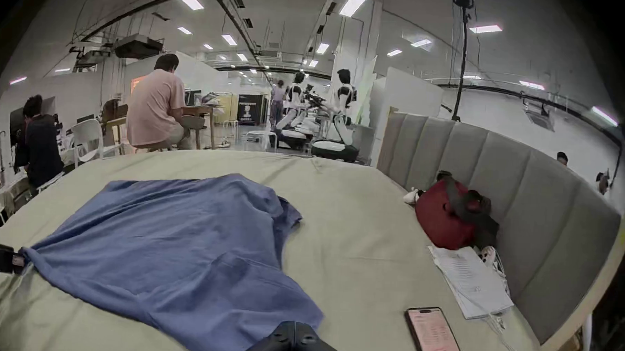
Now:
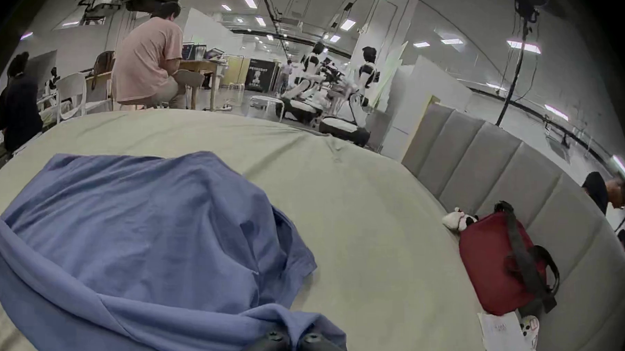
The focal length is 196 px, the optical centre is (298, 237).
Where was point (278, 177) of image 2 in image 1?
[279, 185]
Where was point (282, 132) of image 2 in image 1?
[278, 159]
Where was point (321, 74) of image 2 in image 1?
[306, 102]
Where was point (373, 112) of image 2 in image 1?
[358, 129]
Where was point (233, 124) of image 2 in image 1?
[242, 157]
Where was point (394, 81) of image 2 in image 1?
[372, 95]
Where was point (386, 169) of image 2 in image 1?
[360, 174]
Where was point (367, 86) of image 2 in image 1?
[347, 106]
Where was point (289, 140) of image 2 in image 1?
[284, 164]
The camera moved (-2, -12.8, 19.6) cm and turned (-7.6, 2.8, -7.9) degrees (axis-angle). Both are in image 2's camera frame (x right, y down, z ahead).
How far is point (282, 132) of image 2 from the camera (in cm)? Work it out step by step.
In image 1: (278, 159)
Lens distortion: too large to triangulate
Estimated depth ≈ 59.1 cm
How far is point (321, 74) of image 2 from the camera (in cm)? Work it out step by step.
In image 1: (306, 102)
Lens distortion: too large to triangulate
Estimated depth ≈ 243.5 cm
